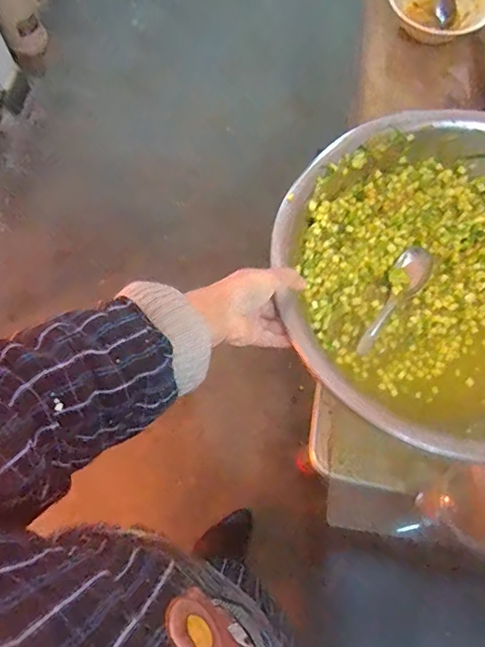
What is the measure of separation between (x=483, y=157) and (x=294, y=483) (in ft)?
2.94

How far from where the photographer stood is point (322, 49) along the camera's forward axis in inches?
75.77

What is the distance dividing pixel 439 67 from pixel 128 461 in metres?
1.08

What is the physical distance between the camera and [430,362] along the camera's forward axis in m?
0.60

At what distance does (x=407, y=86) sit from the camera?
78.1 centimetres

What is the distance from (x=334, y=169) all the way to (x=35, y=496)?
490 mm

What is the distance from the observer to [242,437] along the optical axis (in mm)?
1297

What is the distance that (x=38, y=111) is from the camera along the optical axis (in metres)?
1.88

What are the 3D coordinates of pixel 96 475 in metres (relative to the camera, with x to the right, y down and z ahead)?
(-0.372, 0.388, 1.154)

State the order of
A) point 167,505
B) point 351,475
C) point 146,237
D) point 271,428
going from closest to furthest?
point 351,475, point 167,505, point 271,428, point 146,237

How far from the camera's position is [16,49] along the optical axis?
189.4cm

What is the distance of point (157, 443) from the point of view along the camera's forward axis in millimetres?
1257

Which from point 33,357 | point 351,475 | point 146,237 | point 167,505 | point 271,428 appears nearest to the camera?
point 33,357

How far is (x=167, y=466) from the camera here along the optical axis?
1.23 m

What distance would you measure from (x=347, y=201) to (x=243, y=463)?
852 mm

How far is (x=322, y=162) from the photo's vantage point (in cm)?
59.1

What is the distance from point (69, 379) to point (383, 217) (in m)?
0.48

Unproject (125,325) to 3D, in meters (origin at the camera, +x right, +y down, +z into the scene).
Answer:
(-0.090, 0.003, 0.359)

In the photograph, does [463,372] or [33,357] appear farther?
[463,372]

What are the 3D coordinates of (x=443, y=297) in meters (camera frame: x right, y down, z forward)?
(0.256, -0.031, 0.613)

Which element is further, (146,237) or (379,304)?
(146,237)

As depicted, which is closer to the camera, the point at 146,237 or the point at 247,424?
the point at 247,424

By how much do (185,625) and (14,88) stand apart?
6.476ft
